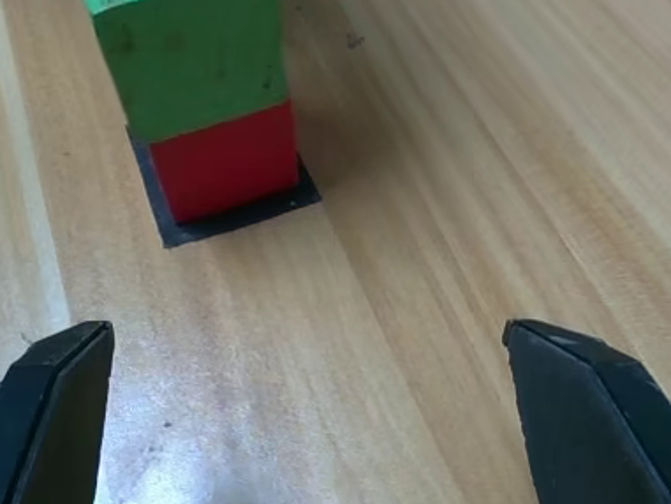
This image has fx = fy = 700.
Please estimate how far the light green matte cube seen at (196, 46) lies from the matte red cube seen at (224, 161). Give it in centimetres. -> About 3.9 cm.
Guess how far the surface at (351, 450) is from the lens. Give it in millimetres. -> 165 mm.
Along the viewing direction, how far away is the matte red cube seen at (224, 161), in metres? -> The depth is 0.184 m.
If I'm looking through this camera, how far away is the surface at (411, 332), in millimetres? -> About 181 mm from the camera.
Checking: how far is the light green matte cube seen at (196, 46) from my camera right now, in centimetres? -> The depth is 15.0 cm.
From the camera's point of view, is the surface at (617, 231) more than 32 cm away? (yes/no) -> no
